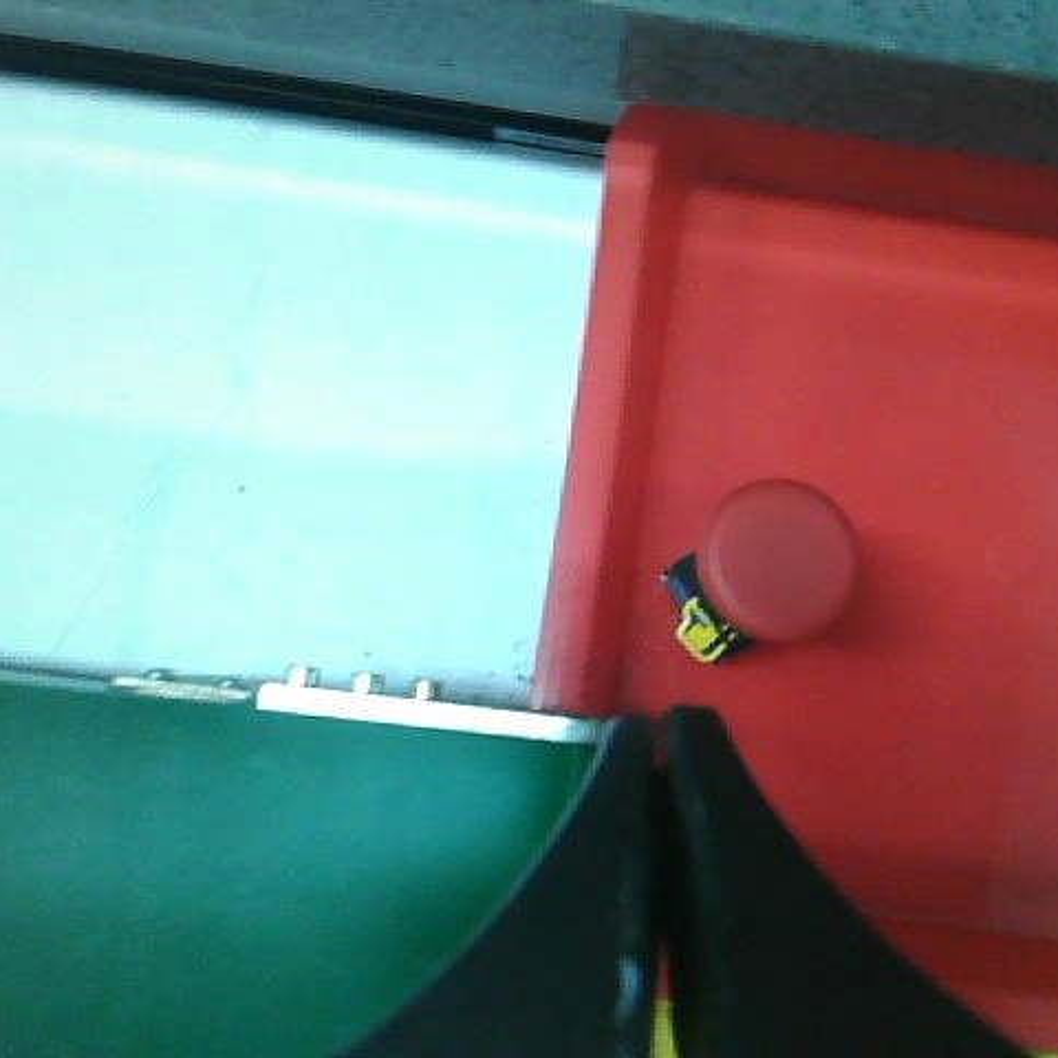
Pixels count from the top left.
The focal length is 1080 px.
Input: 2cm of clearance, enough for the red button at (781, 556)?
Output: no
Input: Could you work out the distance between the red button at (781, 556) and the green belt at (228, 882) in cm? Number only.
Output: 14.1
